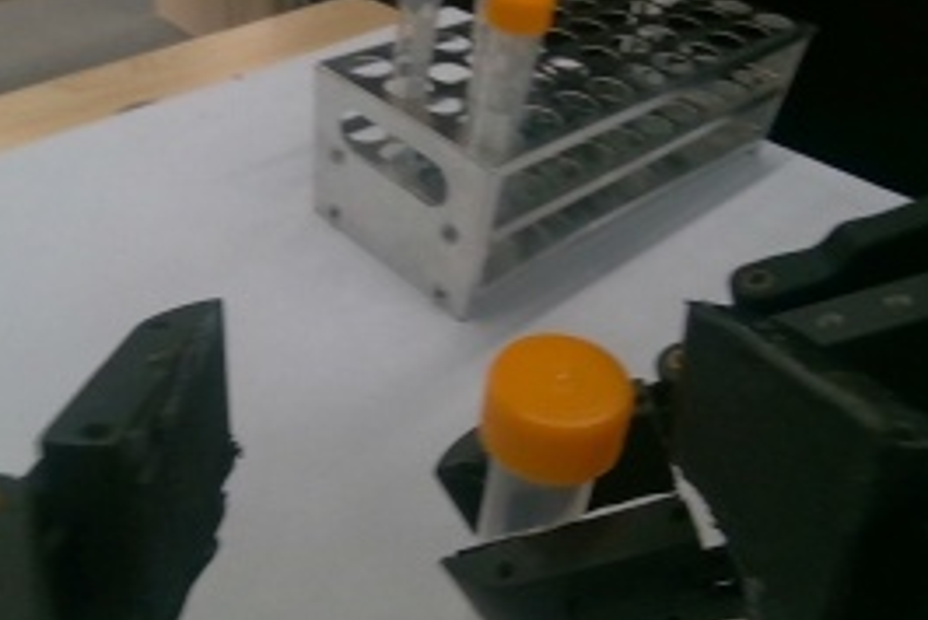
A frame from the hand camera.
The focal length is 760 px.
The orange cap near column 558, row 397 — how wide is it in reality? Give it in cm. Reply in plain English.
About 2.1 cm across.

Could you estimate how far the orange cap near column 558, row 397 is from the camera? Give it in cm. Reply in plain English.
Maybe 11.0 cm.

